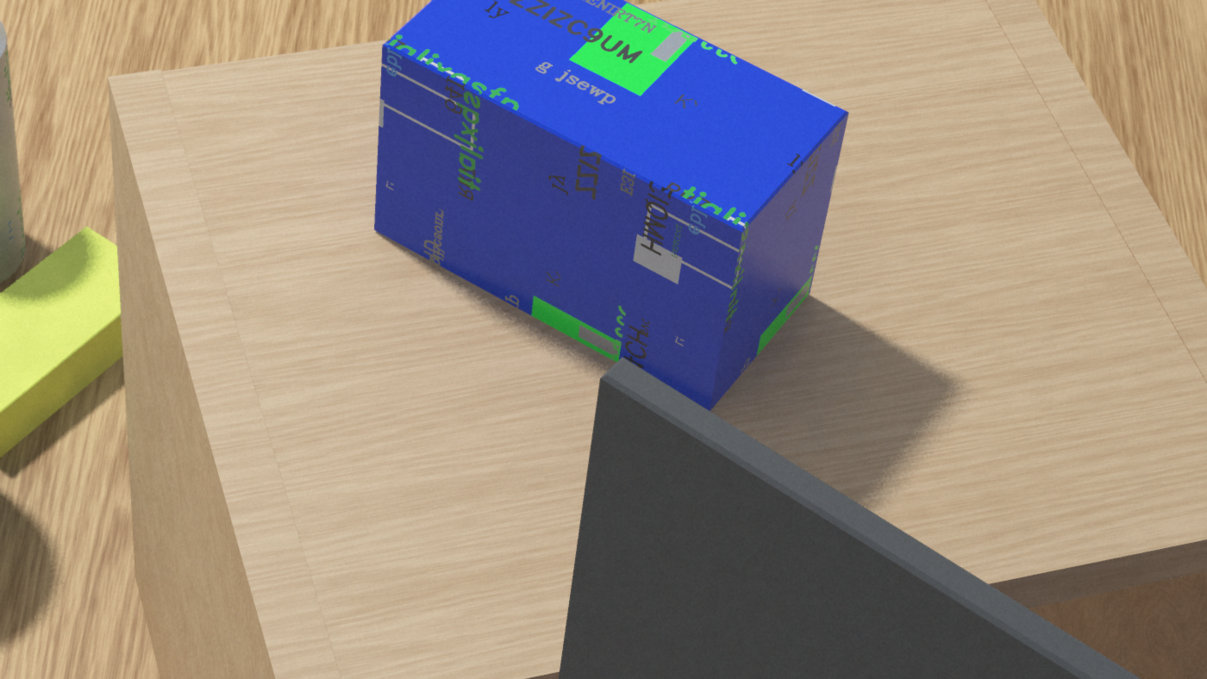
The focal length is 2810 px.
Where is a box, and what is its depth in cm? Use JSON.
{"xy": [607, 177], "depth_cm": 82.4}
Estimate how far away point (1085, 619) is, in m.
1.014
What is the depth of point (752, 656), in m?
0.624
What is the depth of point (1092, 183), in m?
0.950
